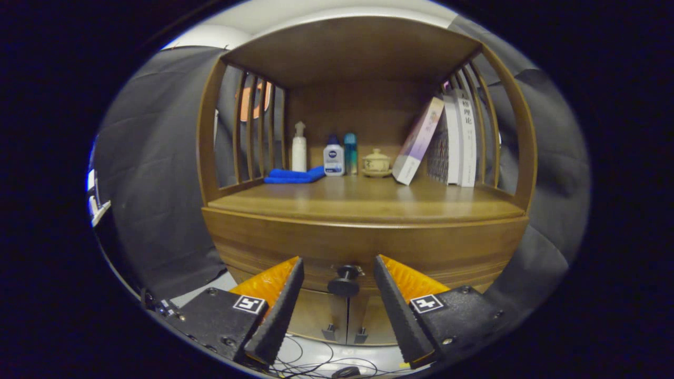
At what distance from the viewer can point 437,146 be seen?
0.372m

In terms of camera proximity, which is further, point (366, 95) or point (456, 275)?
point (366, 95)

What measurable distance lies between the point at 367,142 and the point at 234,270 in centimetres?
52.5

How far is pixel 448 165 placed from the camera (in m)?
0.321

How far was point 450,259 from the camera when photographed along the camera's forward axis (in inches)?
6.60

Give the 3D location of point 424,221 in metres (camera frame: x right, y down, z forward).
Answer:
(0.092, 0.037, 0.170)

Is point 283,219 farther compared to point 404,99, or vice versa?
point 404,99

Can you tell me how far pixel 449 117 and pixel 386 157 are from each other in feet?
0.696

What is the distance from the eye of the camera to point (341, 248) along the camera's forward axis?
0.188 metres

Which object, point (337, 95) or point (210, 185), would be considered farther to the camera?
point (337, 95)

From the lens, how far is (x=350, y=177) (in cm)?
47.0

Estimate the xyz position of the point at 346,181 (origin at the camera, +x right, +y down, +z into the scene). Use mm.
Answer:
(12, -29, 404)

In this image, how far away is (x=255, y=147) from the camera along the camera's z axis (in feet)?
1.325

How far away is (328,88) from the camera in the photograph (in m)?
0.460

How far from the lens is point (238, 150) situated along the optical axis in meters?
0.321

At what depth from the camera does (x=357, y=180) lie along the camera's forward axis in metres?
0.425

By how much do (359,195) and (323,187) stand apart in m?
0.099

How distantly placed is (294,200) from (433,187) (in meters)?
0.273

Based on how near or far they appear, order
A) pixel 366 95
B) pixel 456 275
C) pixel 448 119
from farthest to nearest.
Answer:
pixel 366 95, pixel 448 119, pixel 456 275

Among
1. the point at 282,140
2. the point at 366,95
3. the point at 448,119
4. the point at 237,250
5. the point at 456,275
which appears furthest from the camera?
the point at 282,140

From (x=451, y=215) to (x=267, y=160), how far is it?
461 mm

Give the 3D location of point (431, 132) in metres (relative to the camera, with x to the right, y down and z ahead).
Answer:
(0.191, -0.145, 0.302)

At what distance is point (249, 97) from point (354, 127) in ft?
1.099
